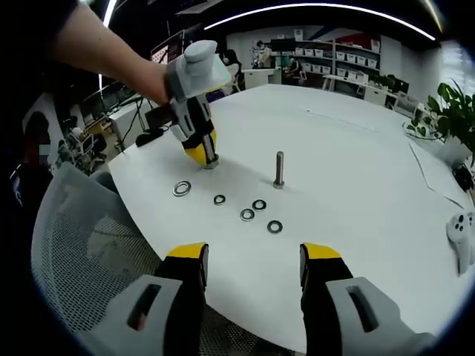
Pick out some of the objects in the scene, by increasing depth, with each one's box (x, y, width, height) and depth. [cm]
1. metal washer: [214, 194, 12, 11]; 23.2 cm
2. white storage bin: [312, 65, 9, 8]; 369.3 cm

